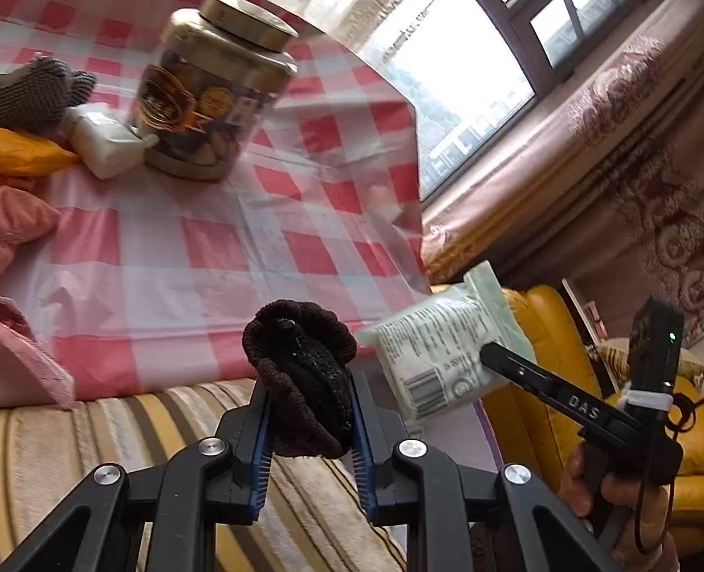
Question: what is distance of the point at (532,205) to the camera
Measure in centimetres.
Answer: 124.9

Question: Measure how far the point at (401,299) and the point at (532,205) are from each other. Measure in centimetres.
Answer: 110.0

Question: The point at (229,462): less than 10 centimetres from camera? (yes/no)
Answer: Yes.

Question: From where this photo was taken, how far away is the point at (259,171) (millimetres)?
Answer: 400

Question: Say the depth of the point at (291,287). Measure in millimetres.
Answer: 319

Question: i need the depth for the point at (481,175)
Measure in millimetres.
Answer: 1222

